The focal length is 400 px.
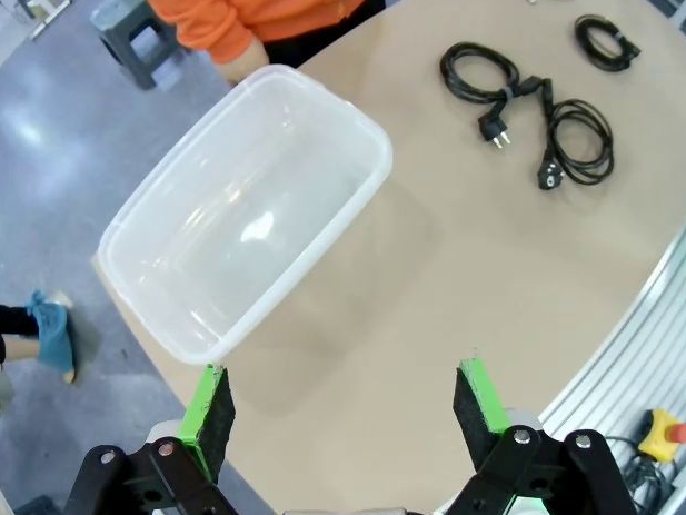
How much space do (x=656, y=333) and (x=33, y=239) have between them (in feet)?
7.70

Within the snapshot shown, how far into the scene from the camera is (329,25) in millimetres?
659

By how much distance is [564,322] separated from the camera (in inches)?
18.55

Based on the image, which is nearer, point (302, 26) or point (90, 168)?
point (302, 26)

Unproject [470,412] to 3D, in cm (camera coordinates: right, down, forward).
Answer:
(4.0, 4.8, 11.6)

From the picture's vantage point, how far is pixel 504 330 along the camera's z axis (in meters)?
0.48

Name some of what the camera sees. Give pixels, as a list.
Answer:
- clear plastic bin (246, 210)

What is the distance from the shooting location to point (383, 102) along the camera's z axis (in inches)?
22.00

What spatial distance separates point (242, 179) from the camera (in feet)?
1.76

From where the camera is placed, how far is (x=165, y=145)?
1604 mm

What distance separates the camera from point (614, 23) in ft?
1.87

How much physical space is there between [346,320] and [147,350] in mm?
286

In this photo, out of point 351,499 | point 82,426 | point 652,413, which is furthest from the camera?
point 82,426

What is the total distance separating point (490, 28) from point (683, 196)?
1.414 feet

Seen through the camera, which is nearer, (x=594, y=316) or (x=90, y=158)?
(x=594, y=316)

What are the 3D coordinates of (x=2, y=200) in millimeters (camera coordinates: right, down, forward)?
(-1883, -329, 1643)

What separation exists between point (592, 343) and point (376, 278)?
1.012ft

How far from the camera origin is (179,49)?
1.71 meters
